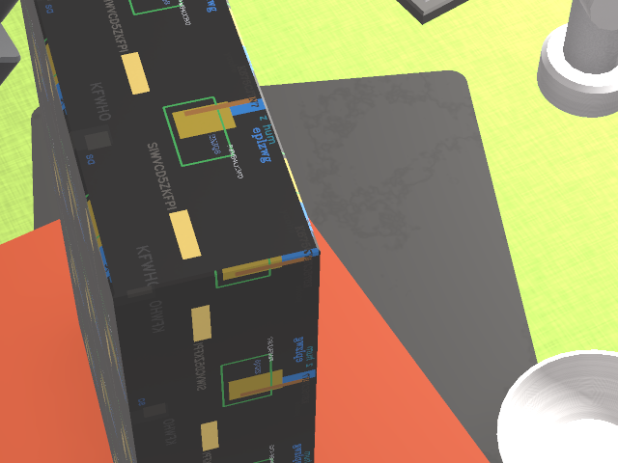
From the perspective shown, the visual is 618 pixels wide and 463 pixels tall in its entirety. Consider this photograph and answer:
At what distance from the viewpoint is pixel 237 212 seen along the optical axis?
1.427ft

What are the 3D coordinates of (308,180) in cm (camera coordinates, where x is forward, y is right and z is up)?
(118.7, 0.0, 3.8)

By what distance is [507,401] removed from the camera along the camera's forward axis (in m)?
1.027

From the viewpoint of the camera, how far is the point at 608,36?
117.7 cm

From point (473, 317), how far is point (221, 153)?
0.687 metres

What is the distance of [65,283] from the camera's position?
0.770m

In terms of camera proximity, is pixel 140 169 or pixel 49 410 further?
pixel 49 410

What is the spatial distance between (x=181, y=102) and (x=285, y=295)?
0.065 metres

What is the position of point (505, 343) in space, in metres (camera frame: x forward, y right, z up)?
(1.102, 0.135, -0.077)

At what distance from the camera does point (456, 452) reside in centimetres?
71.7

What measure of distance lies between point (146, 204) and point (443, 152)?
0.784 metres

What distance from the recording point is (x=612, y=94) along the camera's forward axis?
120.6cm

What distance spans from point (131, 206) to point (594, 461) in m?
0.669

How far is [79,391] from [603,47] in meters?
0.593

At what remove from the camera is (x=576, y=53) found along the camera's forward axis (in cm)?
120.0

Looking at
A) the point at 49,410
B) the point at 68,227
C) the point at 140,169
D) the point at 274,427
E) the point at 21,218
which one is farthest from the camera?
the point at 21,218

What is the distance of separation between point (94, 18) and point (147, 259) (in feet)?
0.301

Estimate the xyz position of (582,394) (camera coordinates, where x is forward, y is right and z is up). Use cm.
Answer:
(106.1, 18.1, -10.8)

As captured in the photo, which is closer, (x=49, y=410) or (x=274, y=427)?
(x=274, y=427)

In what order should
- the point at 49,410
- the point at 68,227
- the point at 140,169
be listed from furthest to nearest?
the point at 49,410 → the point at 68,227 → the point at 140,169

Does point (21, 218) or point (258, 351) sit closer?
point (258, 351)

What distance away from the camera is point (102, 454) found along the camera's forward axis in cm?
71.4

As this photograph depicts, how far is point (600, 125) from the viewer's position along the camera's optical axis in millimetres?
1225
